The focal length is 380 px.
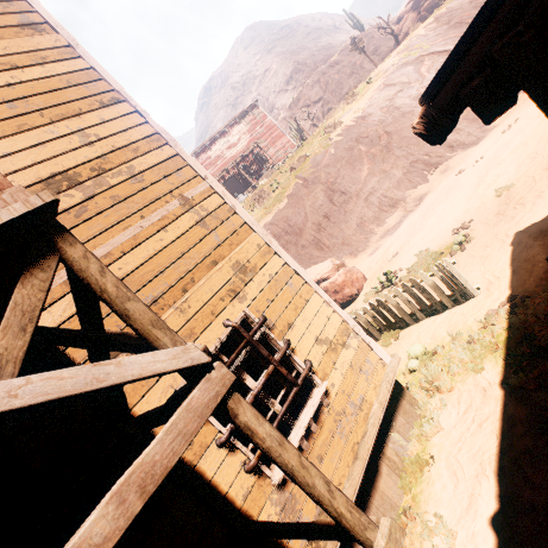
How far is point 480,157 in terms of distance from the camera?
591 inches

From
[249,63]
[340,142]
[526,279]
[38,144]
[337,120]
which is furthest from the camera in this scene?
[249,63]

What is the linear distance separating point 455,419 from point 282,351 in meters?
2.85

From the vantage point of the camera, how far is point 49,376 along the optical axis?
1746mm

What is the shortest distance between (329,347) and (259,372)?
277cm

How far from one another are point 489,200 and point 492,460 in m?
8.51

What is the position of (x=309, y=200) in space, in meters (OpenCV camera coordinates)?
(1.95, -4.04, 20.69)

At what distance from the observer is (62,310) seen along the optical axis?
3841 millimetres

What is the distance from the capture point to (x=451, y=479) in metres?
4.82

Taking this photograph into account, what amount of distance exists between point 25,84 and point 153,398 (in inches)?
166

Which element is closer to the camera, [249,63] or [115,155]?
[115,155]

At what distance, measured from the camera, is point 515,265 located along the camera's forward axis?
24.2 ft

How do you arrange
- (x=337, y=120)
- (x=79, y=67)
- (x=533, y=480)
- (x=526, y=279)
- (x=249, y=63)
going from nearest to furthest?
1. (x=533, y=480)
2. (x=79, y=67)
3. (x=526, y=279)
4. (x=337, y=120)
5. (x=249, y=63)

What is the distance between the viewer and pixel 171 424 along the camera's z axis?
199 cm

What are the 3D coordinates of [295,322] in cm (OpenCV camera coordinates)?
(31, 69, 543)

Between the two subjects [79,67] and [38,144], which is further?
[79,67]

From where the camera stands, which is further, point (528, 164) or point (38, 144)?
point (528, 164)

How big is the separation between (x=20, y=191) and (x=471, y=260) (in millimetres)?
9120

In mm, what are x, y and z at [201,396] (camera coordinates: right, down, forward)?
(-402, 679, 2129)

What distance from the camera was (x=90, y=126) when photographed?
506 centimetres

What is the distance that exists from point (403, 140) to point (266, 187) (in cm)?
1137

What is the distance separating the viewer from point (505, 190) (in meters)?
10.5

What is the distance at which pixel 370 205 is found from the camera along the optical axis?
19749 millimetres
